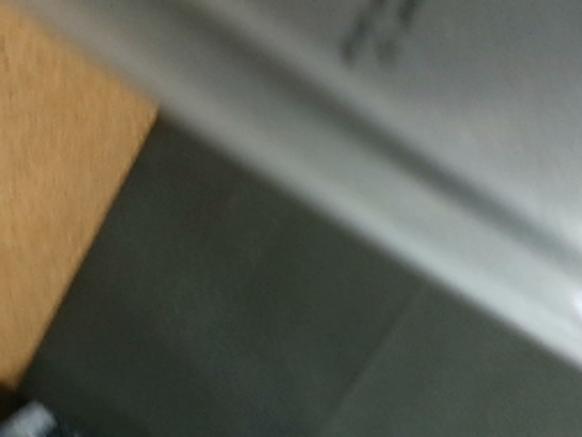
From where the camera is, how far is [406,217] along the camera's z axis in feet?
0.20

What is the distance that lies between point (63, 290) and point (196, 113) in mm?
443

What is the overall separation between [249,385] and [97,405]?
114 millimetres

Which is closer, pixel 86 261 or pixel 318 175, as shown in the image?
pixel 318 175

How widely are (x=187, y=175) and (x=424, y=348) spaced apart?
0.597 ft

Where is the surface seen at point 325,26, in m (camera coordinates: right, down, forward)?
(0.003, -0.016, 0.057)

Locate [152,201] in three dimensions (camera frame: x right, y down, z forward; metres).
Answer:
(-0.089, -0.011, 0.456)

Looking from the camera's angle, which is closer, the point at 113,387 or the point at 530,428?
the point at 530,428

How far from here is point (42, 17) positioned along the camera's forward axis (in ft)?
0.20

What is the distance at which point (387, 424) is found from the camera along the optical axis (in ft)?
1.44

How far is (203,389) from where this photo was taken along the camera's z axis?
47.0 cm

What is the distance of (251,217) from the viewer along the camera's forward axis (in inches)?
17.32

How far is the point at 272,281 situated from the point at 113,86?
0.506 feet

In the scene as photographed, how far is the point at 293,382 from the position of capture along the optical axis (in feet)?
1.48

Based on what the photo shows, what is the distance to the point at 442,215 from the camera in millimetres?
60

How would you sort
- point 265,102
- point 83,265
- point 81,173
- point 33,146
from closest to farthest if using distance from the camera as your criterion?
point 265,102 < point 33,146 < point 81,173 < point 83,265

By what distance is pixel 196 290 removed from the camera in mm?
459

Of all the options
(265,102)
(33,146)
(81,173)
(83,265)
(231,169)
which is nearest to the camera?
(265,102)

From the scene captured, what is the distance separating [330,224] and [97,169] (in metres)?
0.14

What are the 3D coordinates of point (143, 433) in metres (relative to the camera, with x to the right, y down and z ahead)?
(-0.101, 0.148, 0.488)

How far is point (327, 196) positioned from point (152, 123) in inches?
15.71

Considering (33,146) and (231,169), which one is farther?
(231,169)

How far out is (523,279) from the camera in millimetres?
61
